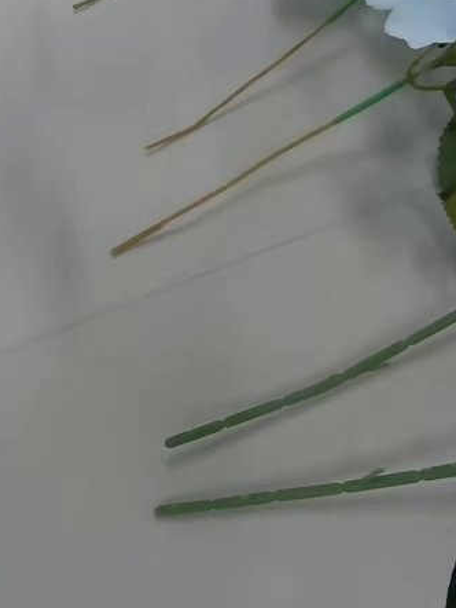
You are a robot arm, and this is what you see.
Input: Which sits in front relative to the camera, the spot at column 219, row 374 or the spot at column 142, row 176? Answer in a sentence.
Output: Pretty sure it's the spot at column 219, row 374.
Input: Distance from camera to the spot at column 99, row 224: does it exceed 86cm? Reply YES or NO.
Output: NO
Input: Which is the more distant of the spot at column 405, row 125 and the spot at column 315, row 388? Answer in a sentence.
Output: It would be the spot at column 405, row 125.
Input: So how far is the spot at column 99, row 224 from the spot at column 315, row 388? Tell me briefly.
Output: Best guess: 18.4cm.
